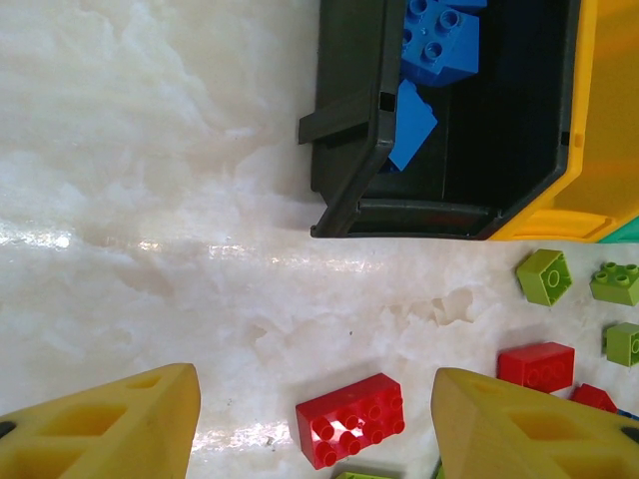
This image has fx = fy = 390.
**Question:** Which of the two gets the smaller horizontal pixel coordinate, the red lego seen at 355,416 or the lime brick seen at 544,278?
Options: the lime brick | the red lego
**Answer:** the red lego

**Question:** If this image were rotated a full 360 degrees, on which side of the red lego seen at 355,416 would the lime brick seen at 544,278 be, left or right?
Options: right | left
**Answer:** right

